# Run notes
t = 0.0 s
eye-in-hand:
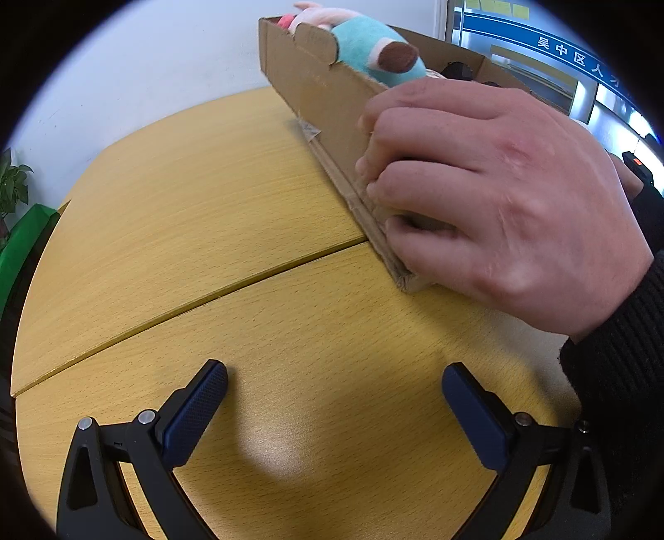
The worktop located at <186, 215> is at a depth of 19.2 centimeters.
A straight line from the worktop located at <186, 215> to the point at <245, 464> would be 19.7 centimeters long.
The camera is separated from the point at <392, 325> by 13.4 centimeters.
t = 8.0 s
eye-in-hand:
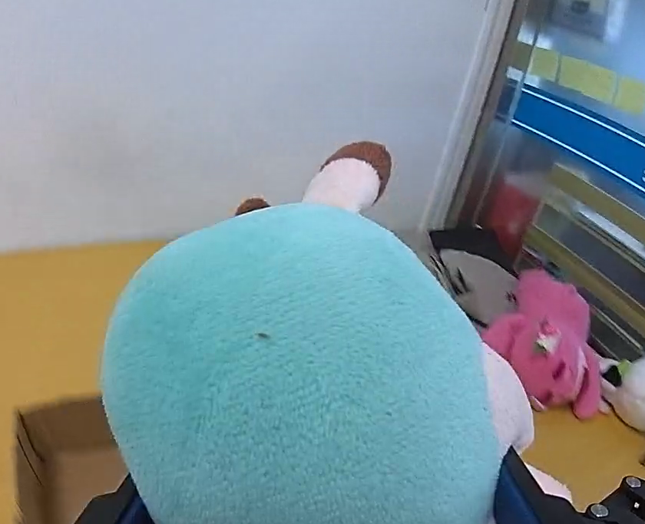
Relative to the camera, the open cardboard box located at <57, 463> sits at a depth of 39.7 centimeters.
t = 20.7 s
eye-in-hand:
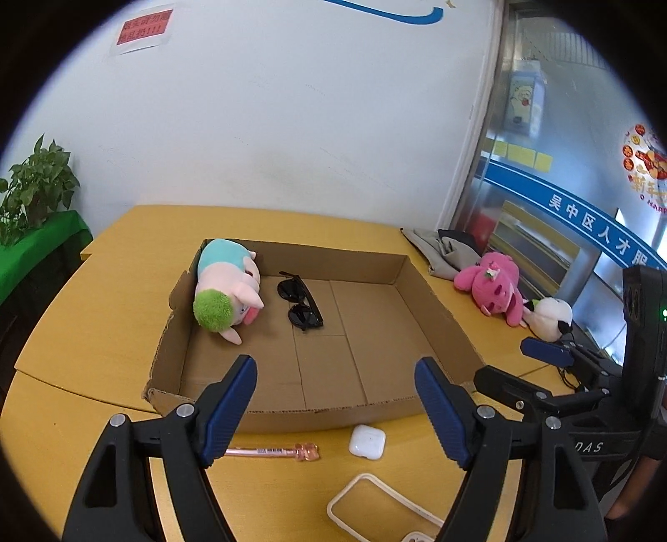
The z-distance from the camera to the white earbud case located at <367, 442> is 26.7 centimeters.
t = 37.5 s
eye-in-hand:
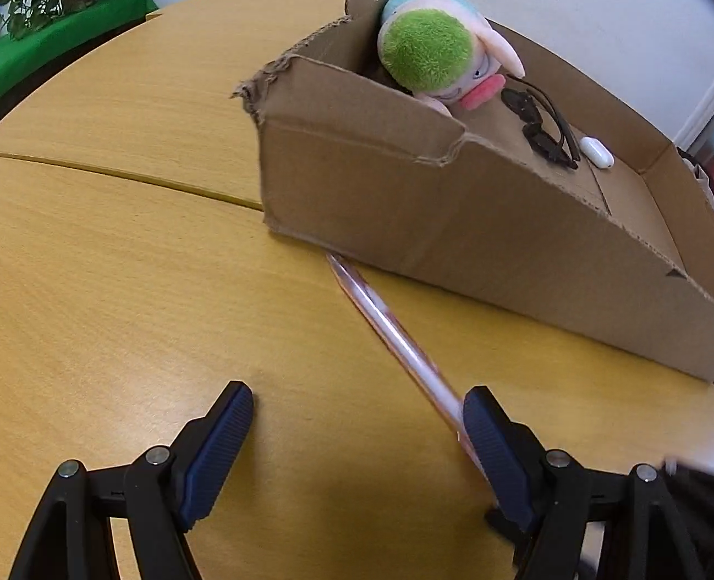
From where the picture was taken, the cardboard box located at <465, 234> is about 13.1 centimeters away.
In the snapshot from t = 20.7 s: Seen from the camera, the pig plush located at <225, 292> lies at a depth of 32.3 centimeters.
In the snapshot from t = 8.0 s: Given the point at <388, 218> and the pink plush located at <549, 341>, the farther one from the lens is the point at <388, 218>.
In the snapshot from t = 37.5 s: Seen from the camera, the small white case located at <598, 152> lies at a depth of 29.3 centimeters.
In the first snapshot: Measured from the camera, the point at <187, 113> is 49.0 centimeters away.
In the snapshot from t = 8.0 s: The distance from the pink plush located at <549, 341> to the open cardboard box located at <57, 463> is 65.2 centimeters.
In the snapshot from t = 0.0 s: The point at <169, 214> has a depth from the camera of 19.5 centimeters.
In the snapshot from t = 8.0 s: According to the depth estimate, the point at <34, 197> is 70.4 centimeters from the camera.
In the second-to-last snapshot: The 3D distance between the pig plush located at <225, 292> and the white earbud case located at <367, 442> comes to 26.4 centimeters.
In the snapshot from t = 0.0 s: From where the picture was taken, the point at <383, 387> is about 11.5 centimeters away.
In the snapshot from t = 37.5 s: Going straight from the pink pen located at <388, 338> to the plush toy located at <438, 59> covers 18.2 centimeters.
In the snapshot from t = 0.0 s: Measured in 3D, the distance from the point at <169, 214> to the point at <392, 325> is 21.3 centimeters.
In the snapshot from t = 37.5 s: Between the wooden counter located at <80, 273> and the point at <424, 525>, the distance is 20.3 centimeters.
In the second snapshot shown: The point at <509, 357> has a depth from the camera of 69.5 centimeters.
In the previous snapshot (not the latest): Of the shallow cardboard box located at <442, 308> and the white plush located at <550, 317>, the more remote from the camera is the white plush.
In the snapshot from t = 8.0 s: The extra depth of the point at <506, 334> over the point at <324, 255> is 62.2 centimeters.
